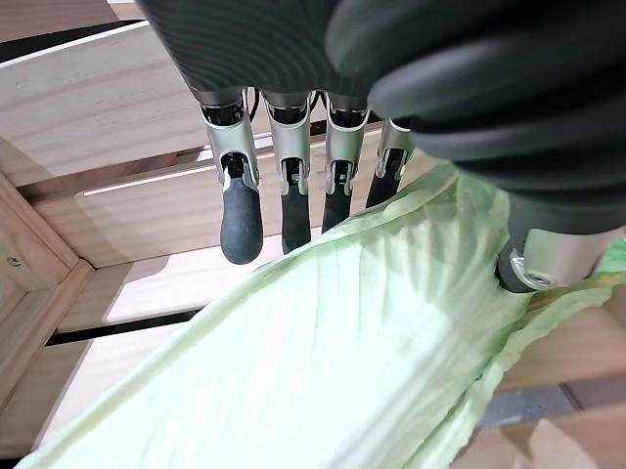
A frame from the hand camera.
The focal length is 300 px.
Input: Guess how far the surface at (332, 388) is from the lens.
Output: That's 0.11 m.
Input: depth of the surface at (118, 168)
Output: Its depth is about 0.23 m.
Input: What's the z-distance of the surface at (495, 226) from the camera?
Output: Roughly 0.13 m from the viewpoint.
Input: Who is nearer to the camera, the surface at (586, 443) or the surface at (571, 277)?
Output: The surface at (571, 277) sits closer.
Input: In this image, is the surface at (128, 283) over 0.5 m away from the camera? Yes or no?
Output: no
Input: How far away does the surface at (113, 334) sit from the point where this was shot?
Output: Somewhere near 0.22 m.
Input: Quick check: how far is the surface at (586, 443) from the surface at (128, 283)?
Output: Close to 0.30 m.
